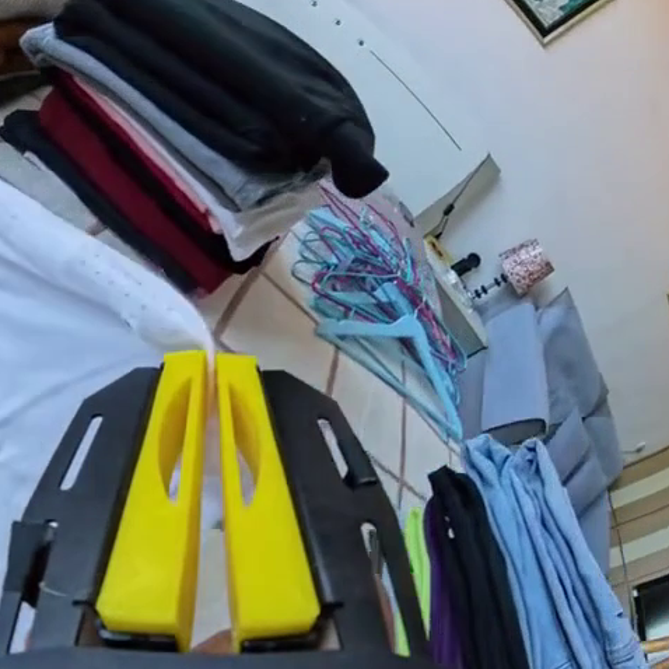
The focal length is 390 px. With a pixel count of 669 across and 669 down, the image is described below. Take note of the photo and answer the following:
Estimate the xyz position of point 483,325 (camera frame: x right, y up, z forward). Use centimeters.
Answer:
(83.0, 7.0, 217.6)

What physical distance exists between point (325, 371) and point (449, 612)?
13.58 inches

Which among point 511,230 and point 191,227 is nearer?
point 191,227

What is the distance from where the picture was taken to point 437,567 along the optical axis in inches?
15.05

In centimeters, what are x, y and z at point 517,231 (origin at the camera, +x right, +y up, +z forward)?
(99.3, 56.3, 205.0)

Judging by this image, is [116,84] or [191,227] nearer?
[116,84]

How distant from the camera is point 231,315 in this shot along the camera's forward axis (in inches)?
18.15

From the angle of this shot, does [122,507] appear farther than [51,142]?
No

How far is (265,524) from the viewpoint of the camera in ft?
0.226

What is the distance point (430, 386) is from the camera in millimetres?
848

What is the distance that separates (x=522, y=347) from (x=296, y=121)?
5.995 ft

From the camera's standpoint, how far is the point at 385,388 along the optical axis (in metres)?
0.681

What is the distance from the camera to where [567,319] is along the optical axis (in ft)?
6.662

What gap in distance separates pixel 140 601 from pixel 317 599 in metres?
0.031

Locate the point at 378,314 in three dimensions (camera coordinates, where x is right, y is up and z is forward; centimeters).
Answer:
(8.3, 3.9, 75.4)

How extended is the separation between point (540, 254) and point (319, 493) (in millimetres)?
2176

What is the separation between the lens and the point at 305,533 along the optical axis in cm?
6.9

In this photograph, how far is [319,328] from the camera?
605 millimetres

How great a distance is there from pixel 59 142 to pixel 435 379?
756 millimetres

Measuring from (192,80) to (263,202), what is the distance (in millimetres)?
121

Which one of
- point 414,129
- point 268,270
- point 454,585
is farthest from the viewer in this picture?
point 414,129

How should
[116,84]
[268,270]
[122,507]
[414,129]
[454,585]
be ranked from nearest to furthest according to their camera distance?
[122,507] → [116,84] → [454,585] → [268,270] → [414,129]

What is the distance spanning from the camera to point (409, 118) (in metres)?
1.767
